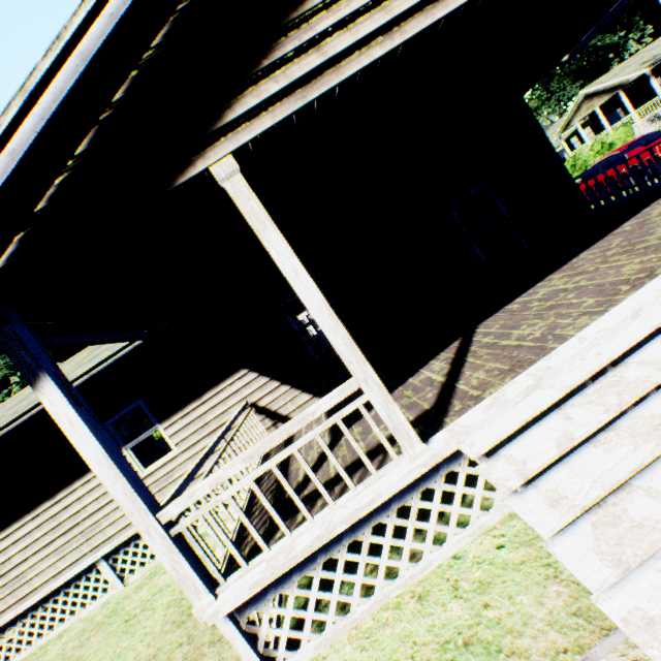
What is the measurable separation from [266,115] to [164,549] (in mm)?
4233

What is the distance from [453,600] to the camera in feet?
9.73

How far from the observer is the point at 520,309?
5527mm

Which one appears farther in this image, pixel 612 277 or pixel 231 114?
pixel 612 277

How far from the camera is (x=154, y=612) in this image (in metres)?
6.02

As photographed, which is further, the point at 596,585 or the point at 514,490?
the point at 514,490

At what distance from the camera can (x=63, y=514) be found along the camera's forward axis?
787 cm

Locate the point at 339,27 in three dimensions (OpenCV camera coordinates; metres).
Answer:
(0.08, -2.89, 3.15)

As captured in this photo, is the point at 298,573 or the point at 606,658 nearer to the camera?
the point at 606,658

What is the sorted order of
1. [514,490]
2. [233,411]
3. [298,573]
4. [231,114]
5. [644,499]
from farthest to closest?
[233,411] → [298,573] → [231,114] → [514,490] → [644,499]

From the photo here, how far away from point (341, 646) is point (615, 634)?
7.66ft

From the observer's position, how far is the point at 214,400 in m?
8.05

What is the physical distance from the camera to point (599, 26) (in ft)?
21.6

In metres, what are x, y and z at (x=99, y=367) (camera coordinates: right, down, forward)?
(-4.67, 0.74, 6.68)

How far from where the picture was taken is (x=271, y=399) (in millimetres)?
8148

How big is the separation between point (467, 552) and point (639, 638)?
1514mm

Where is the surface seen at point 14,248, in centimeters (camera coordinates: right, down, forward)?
(-286, -74, 299)

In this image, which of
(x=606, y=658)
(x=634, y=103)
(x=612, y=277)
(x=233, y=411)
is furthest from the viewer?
(x=634, y=103)

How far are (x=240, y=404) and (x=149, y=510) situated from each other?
500 centimetres

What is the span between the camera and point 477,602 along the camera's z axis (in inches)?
111

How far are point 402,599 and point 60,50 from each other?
18.0ft

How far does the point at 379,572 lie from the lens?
132 inches

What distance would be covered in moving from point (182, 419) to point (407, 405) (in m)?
5.80
